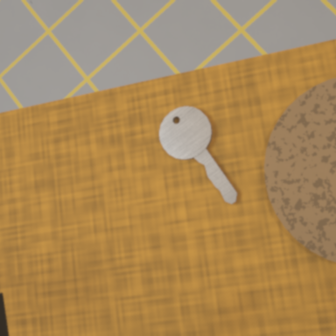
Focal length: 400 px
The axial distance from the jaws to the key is 11.7 centimetres.
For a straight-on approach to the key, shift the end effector 1.2 centimetres to the left and 1.9 centimetres up.
